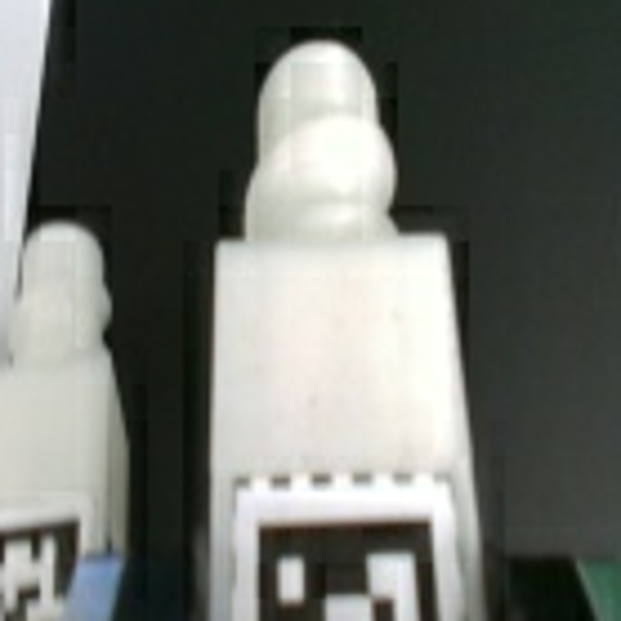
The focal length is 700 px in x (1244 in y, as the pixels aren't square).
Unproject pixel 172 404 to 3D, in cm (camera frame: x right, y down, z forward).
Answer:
(-3.7, 1.4, 19.1)

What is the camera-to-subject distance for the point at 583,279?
21.2 cm

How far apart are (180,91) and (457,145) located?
89 mm

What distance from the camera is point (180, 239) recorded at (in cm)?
20.6

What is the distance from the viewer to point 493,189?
8.64 inches

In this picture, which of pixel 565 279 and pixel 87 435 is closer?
pixel 87 435

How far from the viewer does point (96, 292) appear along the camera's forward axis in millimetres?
177

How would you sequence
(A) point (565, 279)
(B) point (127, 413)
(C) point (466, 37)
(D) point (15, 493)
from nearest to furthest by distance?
1. (D) point (15, 493)
2. (B) point (127, 413)
3. (A) point (565, 279)
4. (C) point (466, 37)

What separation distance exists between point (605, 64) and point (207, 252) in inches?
5.44

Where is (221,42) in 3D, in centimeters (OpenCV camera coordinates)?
(-2.9, -5.0, 22.8)

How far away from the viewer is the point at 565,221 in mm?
218

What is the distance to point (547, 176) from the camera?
222 millimetres

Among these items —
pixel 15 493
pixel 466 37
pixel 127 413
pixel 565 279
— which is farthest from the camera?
pixel 466 37

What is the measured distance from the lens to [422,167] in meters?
0.220

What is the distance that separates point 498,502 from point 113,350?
0.348ft

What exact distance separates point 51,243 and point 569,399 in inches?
5.57

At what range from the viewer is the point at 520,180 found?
22.1 centimetres

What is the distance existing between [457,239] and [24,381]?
0.406 feet

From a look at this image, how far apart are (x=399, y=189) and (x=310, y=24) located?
0.046 meters

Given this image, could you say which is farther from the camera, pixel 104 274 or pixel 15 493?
pixel 104 274

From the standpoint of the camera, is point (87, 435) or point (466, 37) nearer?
point (87, 435)

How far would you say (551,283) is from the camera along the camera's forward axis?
8.32 inches

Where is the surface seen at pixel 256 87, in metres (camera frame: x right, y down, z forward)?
(-0.017, -0.040, 0.224)
